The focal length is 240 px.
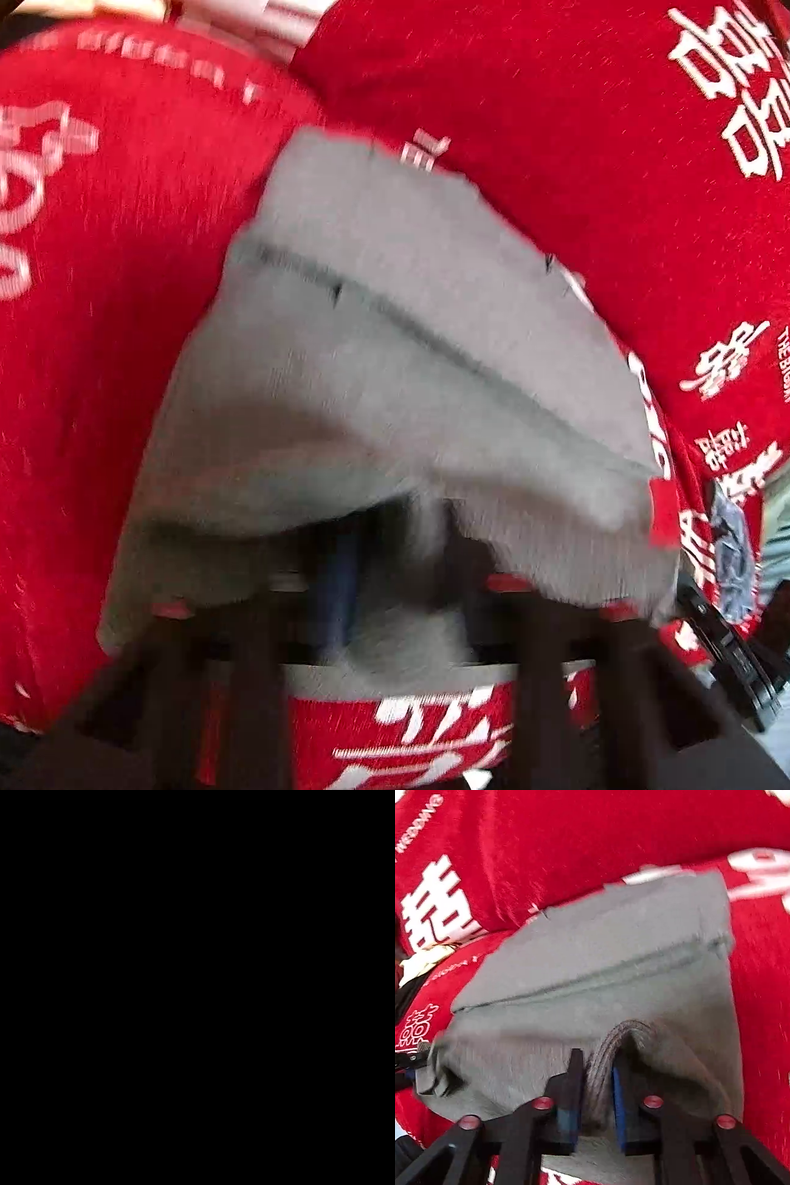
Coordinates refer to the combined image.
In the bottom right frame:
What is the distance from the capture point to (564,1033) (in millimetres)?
225

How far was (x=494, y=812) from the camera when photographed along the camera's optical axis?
359mm

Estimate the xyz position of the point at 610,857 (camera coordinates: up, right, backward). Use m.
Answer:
(0.223, 0.029, -0.374)

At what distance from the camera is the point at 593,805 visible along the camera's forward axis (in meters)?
0.31

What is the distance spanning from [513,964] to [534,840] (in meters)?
0.23

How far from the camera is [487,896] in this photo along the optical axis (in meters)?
0.49

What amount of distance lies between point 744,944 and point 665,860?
24.0 centimetres

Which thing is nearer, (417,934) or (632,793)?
(632,793)

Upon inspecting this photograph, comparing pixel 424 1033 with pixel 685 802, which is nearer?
pixel 685 802

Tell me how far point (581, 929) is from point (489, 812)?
0.35 meters

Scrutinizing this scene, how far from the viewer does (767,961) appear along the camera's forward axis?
168mm

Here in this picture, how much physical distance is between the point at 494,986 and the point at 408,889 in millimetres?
536

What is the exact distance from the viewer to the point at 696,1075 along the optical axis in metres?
0.13

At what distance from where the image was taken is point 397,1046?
420mm

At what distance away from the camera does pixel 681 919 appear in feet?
0.74

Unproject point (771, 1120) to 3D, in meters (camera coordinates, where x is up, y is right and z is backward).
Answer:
(-0.080, 0.109, -0.101)
